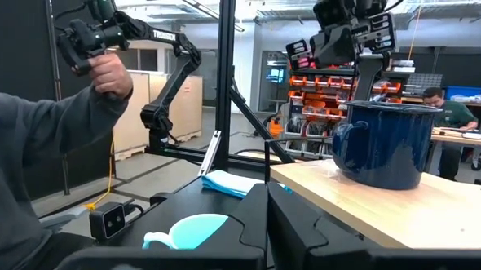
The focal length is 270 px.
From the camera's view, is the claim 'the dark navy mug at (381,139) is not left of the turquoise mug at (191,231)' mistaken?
No
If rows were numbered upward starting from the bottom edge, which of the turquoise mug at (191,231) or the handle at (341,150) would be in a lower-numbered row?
The turquoise mug
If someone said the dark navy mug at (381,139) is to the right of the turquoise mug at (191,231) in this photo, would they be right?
Yes
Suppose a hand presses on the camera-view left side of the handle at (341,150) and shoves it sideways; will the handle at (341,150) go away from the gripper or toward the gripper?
Away from the gripper
